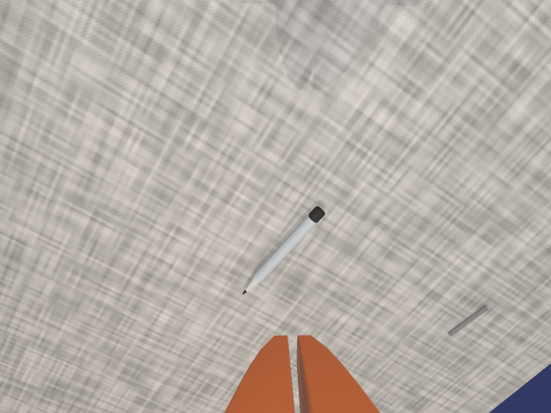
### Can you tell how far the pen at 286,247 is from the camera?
298 mm

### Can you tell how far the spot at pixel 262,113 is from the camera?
265 mm

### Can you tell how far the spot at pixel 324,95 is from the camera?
260 mm

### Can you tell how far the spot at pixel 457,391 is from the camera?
380 mm

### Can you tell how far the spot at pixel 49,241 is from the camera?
305 mm

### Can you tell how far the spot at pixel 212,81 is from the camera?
256 mm

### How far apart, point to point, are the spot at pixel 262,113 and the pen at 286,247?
114 mm

